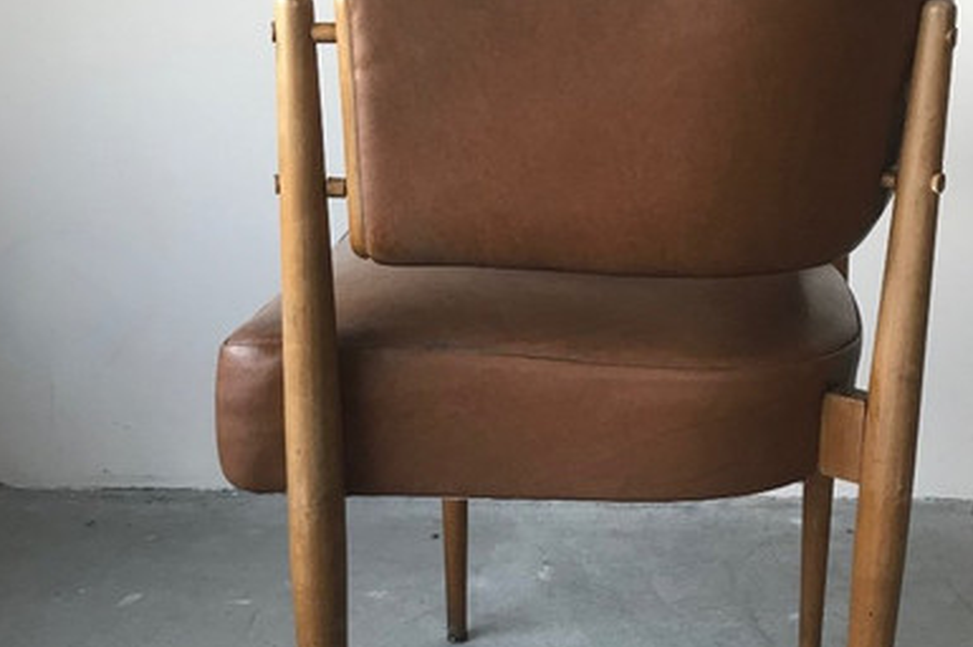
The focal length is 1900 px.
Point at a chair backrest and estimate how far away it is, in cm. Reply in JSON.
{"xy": [645, 72], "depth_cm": 117.1}
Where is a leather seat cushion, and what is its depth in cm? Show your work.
Pixel: (557, 382)
Edges: (218, 393), (855, 367)
Apparent size = √((855 - 218)² + (393 - 367)²) = 638 px
Real size ≈ 42.9 cm
Distance = focal length · real size / apparent size = 1900 · 42.9 / 638 = 127.8 cm
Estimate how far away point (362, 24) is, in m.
1.16
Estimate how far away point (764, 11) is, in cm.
115.9
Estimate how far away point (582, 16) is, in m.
1.16
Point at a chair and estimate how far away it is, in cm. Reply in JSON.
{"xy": [612, 253], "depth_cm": 122.7}
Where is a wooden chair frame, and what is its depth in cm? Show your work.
Pixel: (842, 453)
Edges: (289, 529), (911, 430)
Apparent size = √((911 - 289)² + (529 - 430)²) = 630 px
Real size ≈ 41.8 cm
Distance = focal length · real size / apparent size = 1900 · 41.8 / 630 = 126.1 cm
